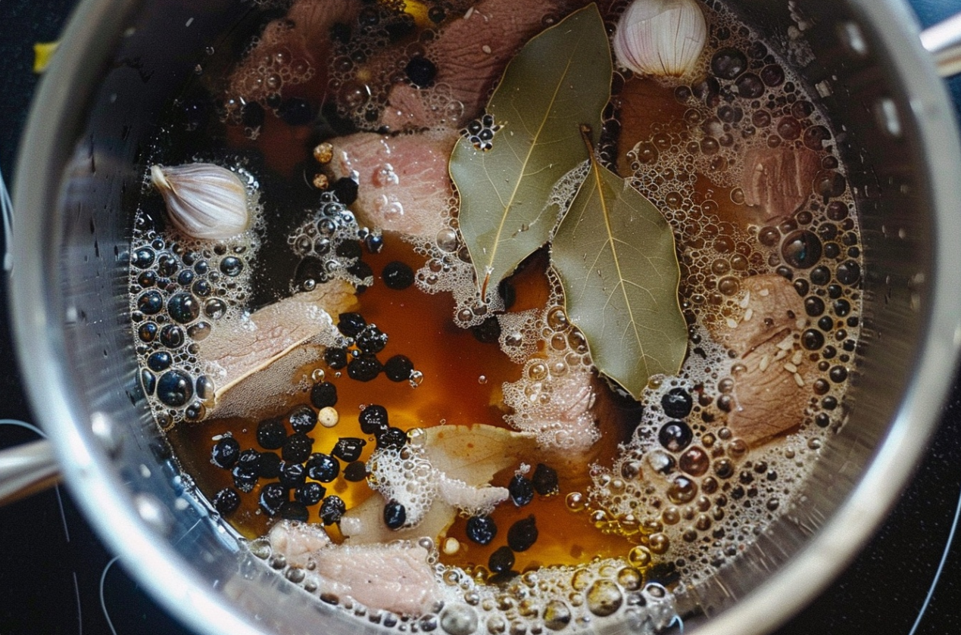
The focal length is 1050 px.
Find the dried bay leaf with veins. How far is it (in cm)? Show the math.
Location: (622, 279)
Edge pixels: (585, 134), (639, 395)
Apparent span = sqrt((639 - 585)^2 + (395 - 134)^2) = 267 px
Actual span ≈ 6.5 cm
Distance = focal length * actual span / apparent span = 1050 * 6.5 / 267 = 25.6 cm
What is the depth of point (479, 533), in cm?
25.6
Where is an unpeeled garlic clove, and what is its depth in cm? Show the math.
Location: (203, 199)
Edge pixels: (150, 171), (249, 224)
Apparent span = sqrt((249 - 150)^2 + (224 - 171)^2) = 112 px
Actual span ≈ 2.8 cm
Distance = focal length * actual span / apparent span = 1050 * 2.8 / 112 = 26.2 cm
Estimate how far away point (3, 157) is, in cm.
25.5
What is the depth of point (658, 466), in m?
0.255
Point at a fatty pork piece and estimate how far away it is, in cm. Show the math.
Location: (436, 481)
Edge pixels: (340, 531), (531, 435)
Apparent span = sqrt((531 - 340)^2 + (531 - 435)^2) = 214 px
Actual span ≈ 5.3 cm
Distance = focal length * actual span / apparent span = 1050 * 5.3 / 214 = 26.0 cm
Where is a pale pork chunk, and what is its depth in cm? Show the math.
Location: (769, 360)
Edge pixels: (765, 439), (769, 274)
Apparent span = sqrt((769 - 765)^2 + (439 - 274)^2) = 165 px
Actual span ≈ 4.0 cm
Distance = focal length * actual span / apparent span = 1050 * 4.0 / 165 = 25.5 cm
